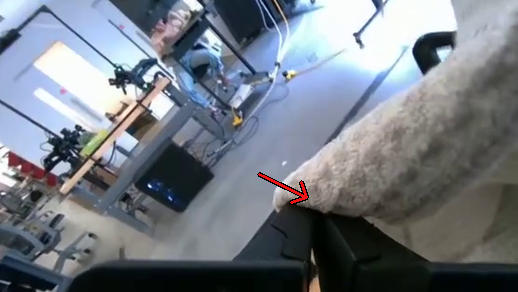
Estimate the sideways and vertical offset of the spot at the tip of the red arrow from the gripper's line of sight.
4 mm left, 13 mm up
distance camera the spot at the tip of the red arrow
about 87 mm
